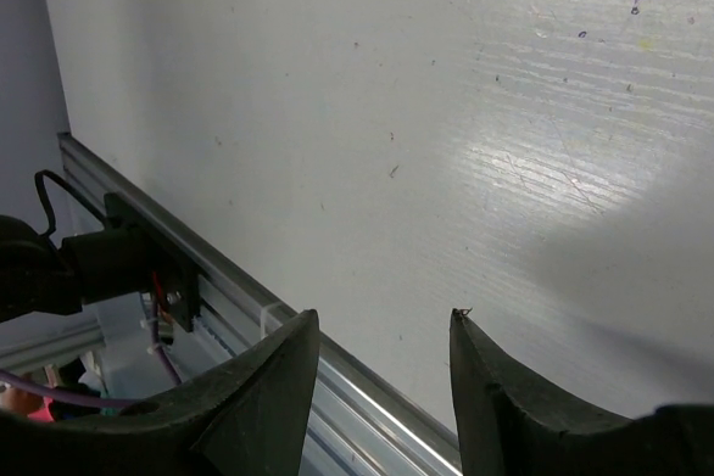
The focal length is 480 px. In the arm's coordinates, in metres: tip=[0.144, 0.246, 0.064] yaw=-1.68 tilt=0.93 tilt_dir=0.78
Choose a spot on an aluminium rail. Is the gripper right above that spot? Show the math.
Aluminium rail: pixel (367, 401)
Spot straight below the gripper: (489, 279)
Offset right in the image ~ -0.072 m
Offset up in the image ~ -0.089 m
Image right, in the arm's axes = (cos(yaw), sin(yaw)) = (cos(-1.68), sin(-1.68)) = (-0.109, -0.994)
Image up, in the arm's axes = (-sin(yaw), cos(yaw)) = (0.994, -0.109)
Move = offset right * image right + offset up * image up = -0.072 * (-0.109, -0.994) + (-0.089) * (0.994, -0.109) = (-0.081, 0.081) m
New position = tip + move = (0.144, 0.246) + (-0.081, 0.081) = (0.063, 0.327) m
Distance to move = sqrt((-0.081)**2 + 0.081**2) = 0.115 m
Lined up (within 0.02 m)? 0.115 >= 0.02, so no
